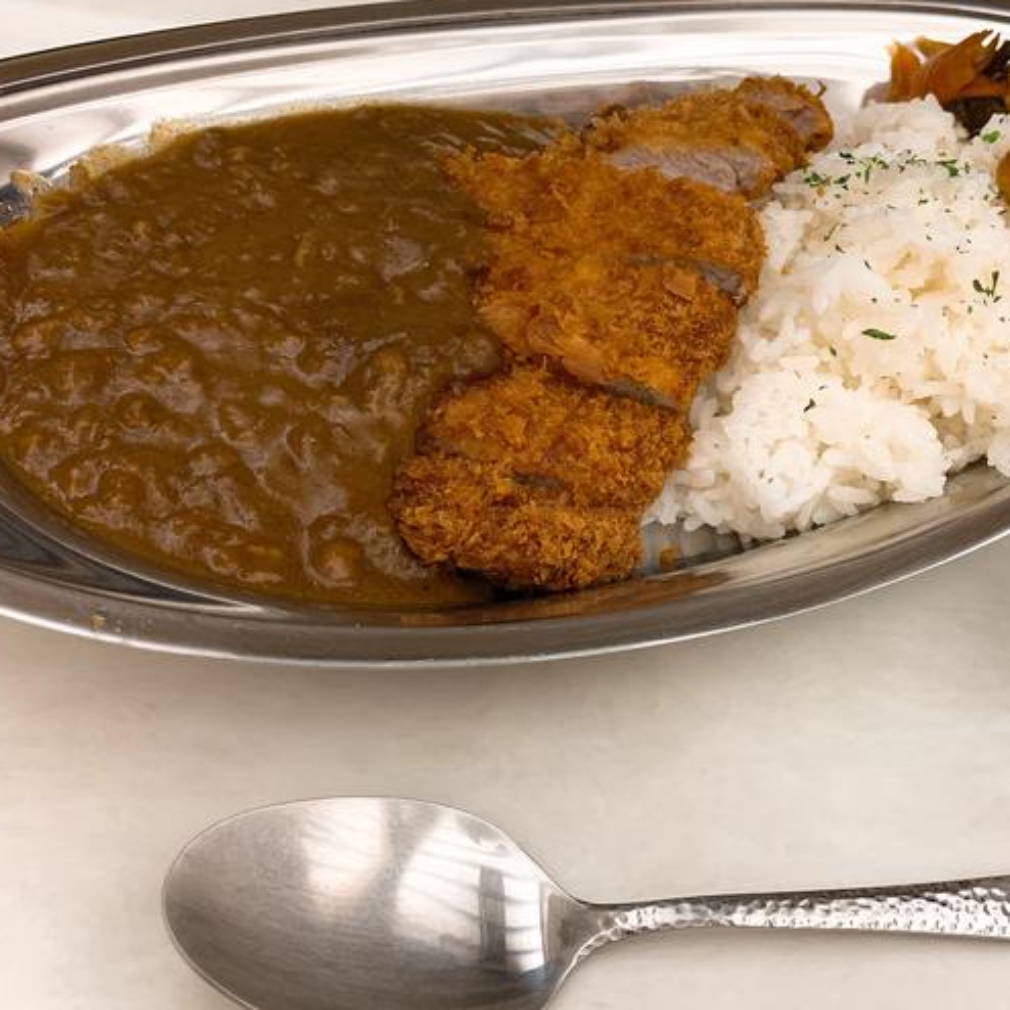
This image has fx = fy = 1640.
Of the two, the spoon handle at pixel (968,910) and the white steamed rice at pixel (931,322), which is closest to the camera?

The spoon handle is in front.

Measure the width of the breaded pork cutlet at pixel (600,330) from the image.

Just about 4.8 centimetres.

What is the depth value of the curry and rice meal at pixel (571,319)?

That's 32.1 centimetres.

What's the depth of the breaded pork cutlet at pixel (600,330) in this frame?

32.1 centimetres from the camera.

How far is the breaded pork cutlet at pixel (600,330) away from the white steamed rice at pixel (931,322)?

Looks like 7.2 centimetres.

